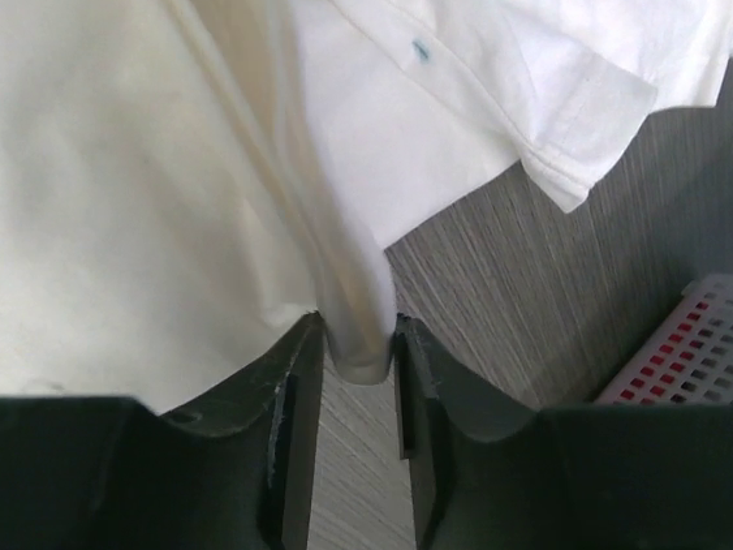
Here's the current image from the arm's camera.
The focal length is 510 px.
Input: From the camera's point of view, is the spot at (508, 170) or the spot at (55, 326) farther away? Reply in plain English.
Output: The farther one is the spot at (508, 170).
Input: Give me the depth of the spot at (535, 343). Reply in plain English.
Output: Somewhere near 283 mm.
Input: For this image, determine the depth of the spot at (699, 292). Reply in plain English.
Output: Its depth is about 349 mm.
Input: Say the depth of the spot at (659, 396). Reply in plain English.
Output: The camera is 308 mm from the spot at (659, 396).
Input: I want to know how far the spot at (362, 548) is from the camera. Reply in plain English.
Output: Close to 264 mm.
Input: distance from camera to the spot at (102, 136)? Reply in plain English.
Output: The depth is 133 mm.
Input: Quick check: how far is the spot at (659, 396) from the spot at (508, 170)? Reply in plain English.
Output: Estimated: 188 mm.
